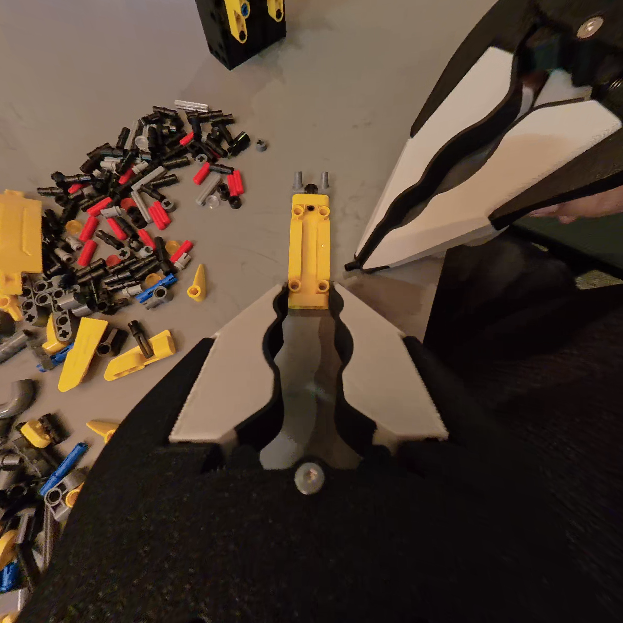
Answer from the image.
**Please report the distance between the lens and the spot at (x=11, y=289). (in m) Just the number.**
0.138

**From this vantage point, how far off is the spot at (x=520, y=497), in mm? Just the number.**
53

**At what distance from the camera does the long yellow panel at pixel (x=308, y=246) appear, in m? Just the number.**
0.158

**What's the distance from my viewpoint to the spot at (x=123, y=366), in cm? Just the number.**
13.6

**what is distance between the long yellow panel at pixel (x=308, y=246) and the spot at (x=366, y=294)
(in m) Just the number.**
0.045

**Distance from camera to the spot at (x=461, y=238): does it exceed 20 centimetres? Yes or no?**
No

